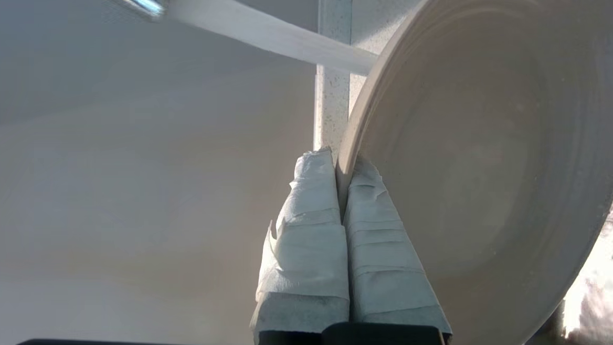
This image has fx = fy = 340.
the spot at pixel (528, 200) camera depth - 18.9 centimeters
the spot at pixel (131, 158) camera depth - 39.8 centimeters
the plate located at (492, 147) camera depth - 17.2 centimeters
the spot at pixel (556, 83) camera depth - 17.0 centimeters
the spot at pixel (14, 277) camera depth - 36.9 centimeters
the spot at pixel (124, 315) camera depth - 41.2 centimeters
